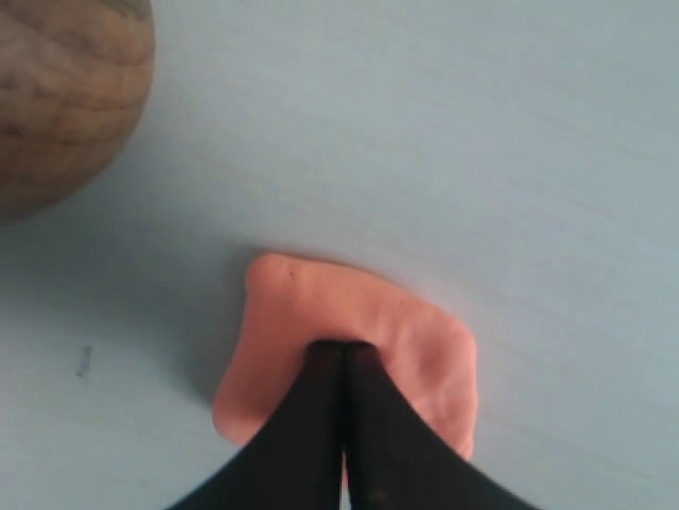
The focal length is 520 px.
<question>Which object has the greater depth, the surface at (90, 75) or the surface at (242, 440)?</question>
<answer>the surface at (242, 440)</answer>
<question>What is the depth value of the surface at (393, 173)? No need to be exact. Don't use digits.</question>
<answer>four inches</answer>
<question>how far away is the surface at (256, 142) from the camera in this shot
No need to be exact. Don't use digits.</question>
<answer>four inches</answer>
